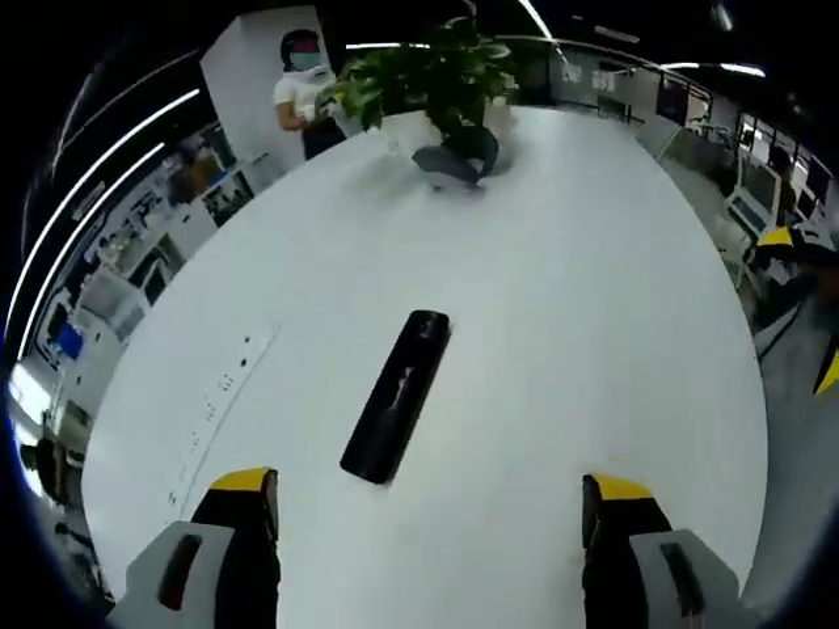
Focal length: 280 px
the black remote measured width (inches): 1.6
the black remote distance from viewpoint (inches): 7.6
